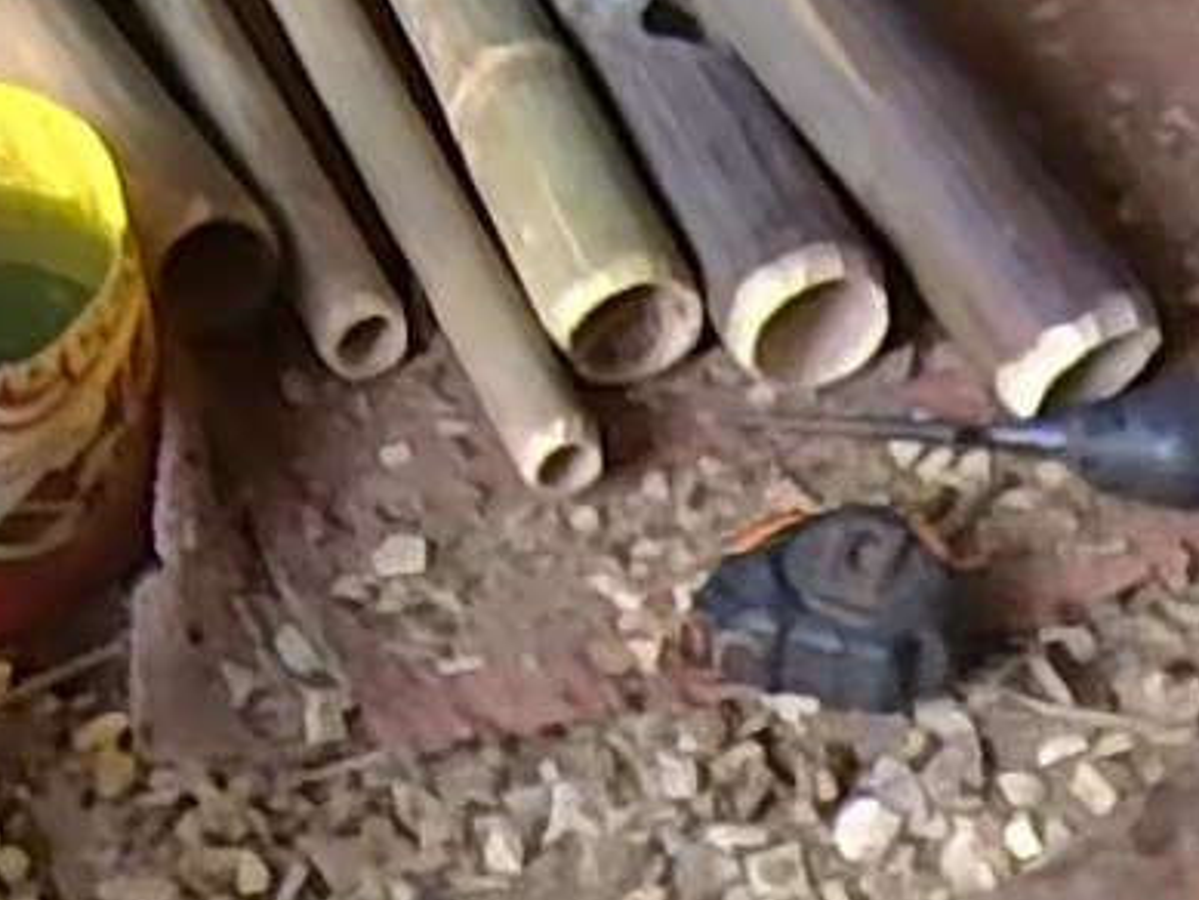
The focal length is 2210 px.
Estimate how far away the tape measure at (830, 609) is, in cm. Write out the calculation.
Endpoints: (690, 612), (966, 613)
Actual size ≈ 7.8 cm
Apparent size = √((966 - 690)² + (613 - 612)²) = 276 px
Depth = focal length · actual size / apparent size = 2210 · 7.8 / 276 = 62.5 cm
